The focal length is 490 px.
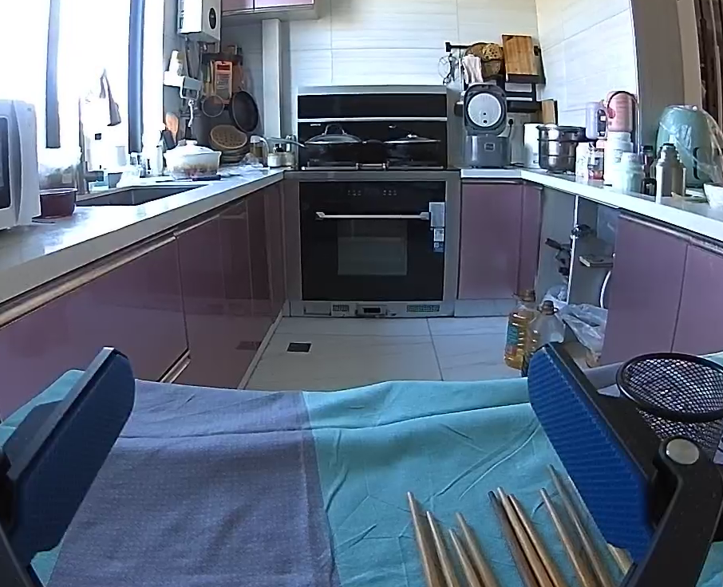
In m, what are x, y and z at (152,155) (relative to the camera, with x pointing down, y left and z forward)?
(-0.632, 0.984, 2.102)

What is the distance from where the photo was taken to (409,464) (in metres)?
0.35

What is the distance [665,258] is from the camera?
1129 mm

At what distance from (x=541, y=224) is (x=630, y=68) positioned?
85.7 centimetres

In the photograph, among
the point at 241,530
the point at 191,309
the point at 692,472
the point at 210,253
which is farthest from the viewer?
the point at 210,253

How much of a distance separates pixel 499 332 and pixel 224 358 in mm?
1436

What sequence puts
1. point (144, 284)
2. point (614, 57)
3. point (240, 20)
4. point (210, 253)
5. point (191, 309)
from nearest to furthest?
point (144, 284) < point (191, 309) < point (210, 253) < point (614, 57) < point (240, 20)

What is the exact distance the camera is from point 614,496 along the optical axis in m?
0.07

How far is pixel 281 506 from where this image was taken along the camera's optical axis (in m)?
0.30

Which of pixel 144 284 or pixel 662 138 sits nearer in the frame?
pixel 144 284

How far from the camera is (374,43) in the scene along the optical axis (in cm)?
272.5

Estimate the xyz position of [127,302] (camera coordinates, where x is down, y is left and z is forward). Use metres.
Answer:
(0.030, 0.455, 0.888)

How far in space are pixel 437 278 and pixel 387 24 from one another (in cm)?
157.8

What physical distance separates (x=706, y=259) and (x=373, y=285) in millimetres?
1850

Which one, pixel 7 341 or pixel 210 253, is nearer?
pixel 7 341

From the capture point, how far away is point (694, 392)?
268mm

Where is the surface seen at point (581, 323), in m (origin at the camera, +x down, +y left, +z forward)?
(0.135, -0.824, 1.724)

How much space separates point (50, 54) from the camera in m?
1.38

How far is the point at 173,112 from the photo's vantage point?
7.282 ft

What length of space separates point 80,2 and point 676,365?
2221mm

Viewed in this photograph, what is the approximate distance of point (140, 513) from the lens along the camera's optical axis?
27.9cm

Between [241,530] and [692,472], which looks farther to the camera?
[241,530]

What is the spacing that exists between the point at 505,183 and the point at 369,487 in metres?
2.33
